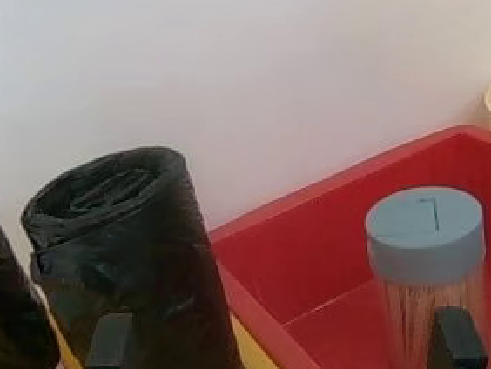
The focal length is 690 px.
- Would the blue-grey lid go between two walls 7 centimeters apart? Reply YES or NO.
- YES
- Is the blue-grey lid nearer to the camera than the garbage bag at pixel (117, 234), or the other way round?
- It looks like the garbage bag is nearer.
